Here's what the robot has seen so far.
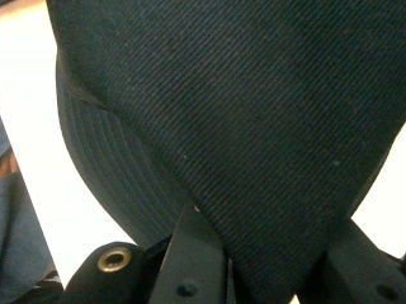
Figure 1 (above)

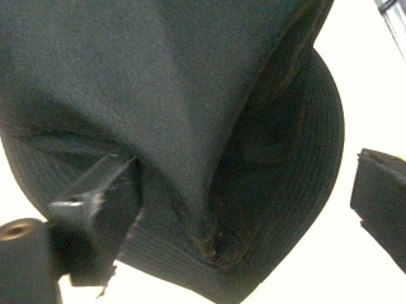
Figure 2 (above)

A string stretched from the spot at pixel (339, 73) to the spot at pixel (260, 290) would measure 31.3 cm.
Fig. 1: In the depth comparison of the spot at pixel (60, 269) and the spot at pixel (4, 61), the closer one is the spot at pixel (60, 269).
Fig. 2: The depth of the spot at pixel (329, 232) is 35.1 cm.
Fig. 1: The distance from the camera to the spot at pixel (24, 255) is 43.4 cm.
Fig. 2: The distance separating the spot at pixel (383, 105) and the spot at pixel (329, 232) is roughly 19.8 cm.
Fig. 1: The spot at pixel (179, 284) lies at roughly 5.6 cm from the camera.
